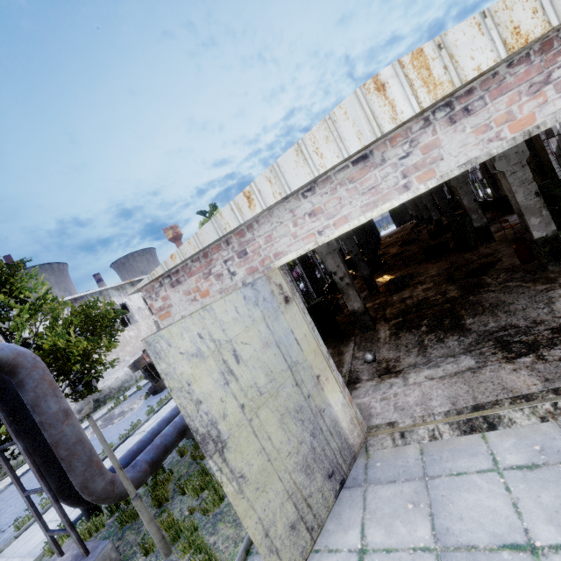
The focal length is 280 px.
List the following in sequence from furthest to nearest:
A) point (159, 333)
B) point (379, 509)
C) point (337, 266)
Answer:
point (337, 266) → point (379, 509) → point (159, 333)

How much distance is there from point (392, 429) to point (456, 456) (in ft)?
3.92

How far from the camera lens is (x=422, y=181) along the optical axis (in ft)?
14.2

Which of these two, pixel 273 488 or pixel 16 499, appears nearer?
pixel 273 488

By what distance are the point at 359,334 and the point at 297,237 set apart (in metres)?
7.08

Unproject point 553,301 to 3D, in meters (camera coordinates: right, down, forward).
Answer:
(6.68, 0.53, 6.87)

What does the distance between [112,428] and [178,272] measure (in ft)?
49.9

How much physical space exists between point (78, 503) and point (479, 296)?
12.3 m

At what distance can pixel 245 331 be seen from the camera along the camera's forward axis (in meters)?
4.45

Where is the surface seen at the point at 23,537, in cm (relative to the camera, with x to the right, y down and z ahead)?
(-825, 825, 900)

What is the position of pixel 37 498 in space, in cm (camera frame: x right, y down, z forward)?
(-1011, 905, 1166)

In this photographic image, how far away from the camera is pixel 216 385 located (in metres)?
3.86

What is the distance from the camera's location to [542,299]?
7211mm

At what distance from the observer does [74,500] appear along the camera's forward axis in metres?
6.43

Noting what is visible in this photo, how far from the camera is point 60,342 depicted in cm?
779

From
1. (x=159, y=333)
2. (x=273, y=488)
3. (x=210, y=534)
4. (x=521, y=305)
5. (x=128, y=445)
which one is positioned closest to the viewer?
(x=159, y=333)

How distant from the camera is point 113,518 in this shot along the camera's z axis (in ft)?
24.7

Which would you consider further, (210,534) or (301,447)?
(210,534)

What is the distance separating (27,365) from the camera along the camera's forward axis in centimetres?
584

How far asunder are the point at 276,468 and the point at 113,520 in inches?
261

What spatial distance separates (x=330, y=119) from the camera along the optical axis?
4340 millimetres

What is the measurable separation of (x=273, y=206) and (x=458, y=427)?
510cm

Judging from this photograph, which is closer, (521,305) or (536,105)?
(536,105)
